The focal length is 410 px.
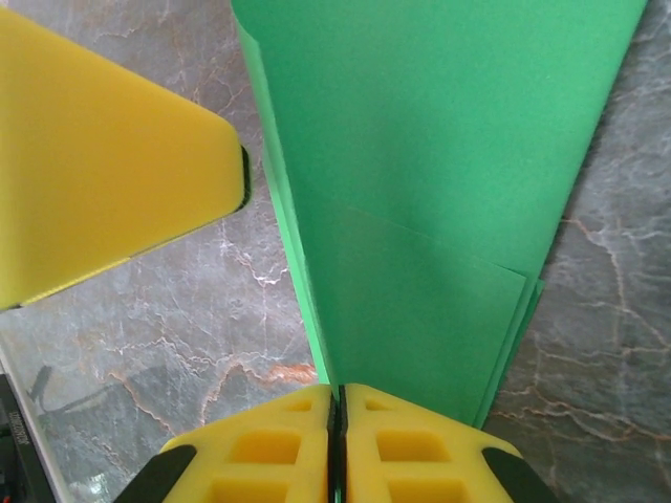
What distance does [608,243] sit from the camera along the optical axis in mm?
71

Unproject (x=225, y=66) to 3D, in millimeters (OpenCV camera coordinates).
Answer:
(-43, -68, 153)

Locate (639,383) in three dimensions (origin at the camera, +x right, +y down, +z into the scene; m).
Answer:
(0.050, 0.023, 0.068)

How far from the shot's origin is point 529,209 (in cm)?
7.7

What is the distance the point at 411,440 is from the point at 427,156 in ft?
0.19

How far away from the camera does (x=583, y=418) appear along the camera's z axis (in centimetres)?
7.3

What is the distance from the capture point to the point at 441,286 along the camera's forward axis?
0.09 m

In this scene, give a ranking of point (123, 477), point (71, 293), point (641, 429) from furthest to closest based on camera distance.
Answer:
1. point (71, 293)
2. point (123, 477)
3. point (641, 429)

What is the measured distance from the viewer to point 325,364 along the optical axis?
11.0 cm

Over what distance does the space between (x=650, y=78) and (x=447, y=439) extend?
0.07 meters

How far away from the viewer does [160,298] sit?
0.18m

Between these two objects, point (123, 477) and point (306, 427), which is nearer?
point (306, 427)

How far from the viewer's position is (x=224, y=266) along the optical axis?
150 mm

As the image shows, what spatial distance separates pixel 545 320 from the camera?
0.08 m

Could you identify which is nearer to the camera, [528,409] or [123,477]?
[528,409]

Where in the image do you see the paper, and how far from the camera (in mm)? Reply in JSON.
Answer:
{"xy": [440, 157], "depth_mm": 87}

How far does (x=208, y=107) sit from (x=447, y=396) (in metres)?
0.14

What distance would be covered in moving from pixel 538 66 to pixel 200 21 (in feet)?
0.47
